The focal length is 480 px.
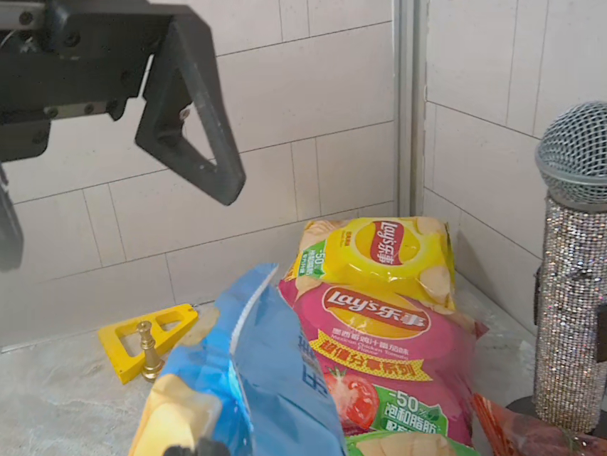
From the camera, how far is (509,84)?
0.566 metres

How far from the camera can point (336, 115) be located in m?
0.716

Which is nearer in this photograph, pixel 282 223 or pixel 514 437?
pixel 514 437

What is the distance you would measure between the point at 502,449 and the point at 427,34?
47.6cm

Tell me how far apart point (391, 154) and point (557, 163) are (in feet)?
1.598

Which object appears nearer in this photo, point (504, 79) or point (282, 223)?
point (504, 79)

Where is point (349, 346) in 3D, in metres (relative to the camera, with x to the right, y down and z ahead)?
(0.033, 0.093, 0.436)

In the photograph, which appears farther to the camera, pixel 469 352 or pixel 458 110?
pixel 458 110

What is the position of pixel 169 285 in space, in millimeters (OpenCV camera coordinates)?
(-216, 85, 731)

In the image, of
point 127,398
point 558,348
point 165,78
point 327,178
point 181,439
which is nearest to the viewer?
point 181,439

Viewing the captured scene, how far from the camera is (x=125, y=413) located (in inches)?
20.54

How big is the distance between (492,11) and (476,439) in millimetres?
399

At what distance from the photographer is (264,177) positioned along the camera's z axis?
2.347 feet

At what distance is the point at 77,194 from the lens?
0.631 metres

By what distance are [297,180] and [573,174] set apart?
0.479 metres

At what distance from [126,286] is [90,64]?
56.8 centimetres

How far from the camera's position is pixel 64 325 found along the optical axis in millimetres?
697

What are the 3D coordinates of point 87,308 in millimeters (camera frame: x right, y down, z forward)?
(-339, 119, 700)

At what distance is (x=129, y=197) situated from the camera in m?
0.657

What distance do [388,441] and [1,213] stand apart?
24.8 centimetres

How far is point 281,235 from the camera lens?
0.761 metres

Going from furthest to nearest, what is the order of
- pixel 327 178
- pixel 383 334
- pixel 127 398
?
pixel 327 178, pixel 127 398, pixel 383 334

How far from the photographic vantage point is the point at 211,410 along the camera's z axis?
109mm
